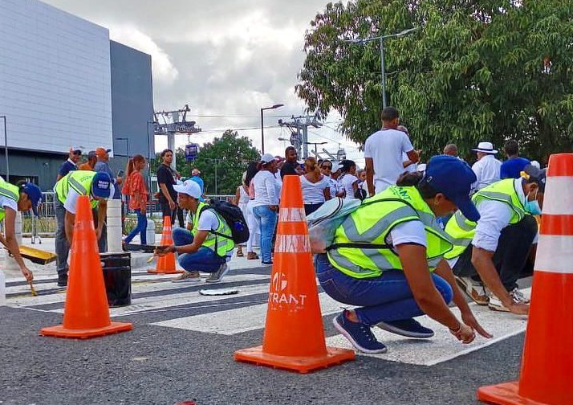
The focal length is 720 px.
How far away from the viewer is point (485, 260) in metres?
5.71

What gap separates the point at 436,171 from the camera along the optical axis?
13.0 feet

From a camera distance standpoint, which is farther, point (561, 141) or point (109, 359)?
point (561, 141)

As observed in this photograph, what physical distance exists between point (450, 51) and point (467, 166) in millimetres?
22214

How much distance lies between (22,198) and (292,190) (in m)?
4.48

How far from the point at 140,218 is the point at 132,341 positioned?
29.8 feet

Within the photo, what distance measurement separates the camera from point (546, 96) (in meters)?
24.3

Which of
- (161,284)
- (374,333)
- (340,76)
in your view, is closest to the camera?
(374,333)

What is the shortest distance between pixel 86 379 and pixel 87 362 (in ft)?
1.51

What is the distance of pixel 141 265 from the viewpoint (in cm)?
1260

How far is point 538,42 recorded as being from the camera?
23755mm

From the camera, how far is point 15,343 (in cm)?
506

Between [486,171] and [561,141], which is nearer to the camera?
[486,171]

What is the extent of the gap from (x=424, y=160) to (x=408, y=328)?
881 inches

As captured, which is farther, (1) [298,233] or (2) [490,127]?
(2) [490,127]

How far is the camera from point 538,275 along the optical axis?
10.6ft

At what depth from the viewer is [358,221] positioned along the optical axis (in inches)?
162

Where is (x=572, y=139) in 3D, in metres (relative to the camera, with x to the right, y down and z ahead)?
(9.96, -2.19, 24.90)

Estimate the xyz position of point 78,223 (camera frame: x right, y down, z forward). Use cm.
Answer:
(-162, 17, 558)

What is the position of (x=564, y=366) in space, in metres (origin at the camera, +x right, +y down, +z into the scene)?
(1.20, 0.70, 3.07)

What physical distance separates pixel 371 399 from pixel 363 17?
28184mm

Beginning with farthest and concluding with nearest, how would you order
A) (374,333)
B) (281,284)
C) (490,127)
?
(490,127) → (374,333) → (281,284)

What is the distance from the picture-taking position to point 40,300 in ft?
24.5
